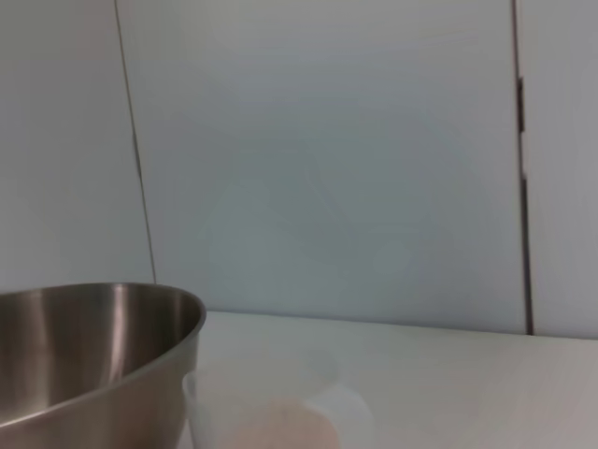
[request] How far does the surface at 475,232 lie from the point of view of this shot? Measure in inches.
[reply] 19 inches
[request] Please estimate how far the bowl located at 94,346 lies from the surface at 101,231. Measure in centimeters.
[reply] 34 centimeters
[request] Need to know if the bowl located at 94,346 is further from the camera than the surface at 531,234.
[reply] No
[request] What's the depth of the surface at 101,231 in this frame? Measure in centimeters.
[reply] 68 centimeters
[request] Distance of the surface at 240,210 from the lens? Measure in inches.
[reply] 23 inches
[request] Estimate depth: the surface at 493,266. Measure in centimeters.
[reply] 48 centimeters
